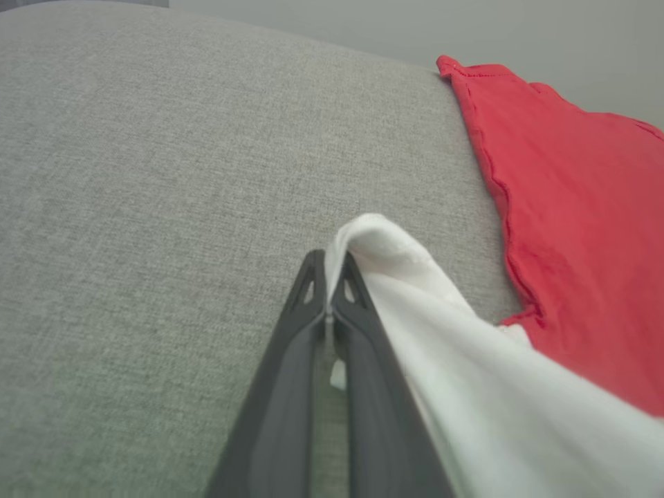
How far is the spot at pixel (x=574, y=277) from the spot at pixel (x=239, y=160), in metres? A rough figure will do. approx. 0.16 m
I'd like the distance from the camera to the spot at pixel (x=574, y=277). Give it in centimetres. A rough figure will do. approx. 14 cm
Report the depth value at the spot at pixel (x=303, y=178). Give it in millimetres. approx. 159 mm
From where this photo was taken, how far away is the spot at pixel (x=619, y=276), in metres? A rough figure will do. approx. 0.16 m
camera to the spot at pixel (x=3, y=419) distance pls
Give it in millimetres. approx. 85 mm
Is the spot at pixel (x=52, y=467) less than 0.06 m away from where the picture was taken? no
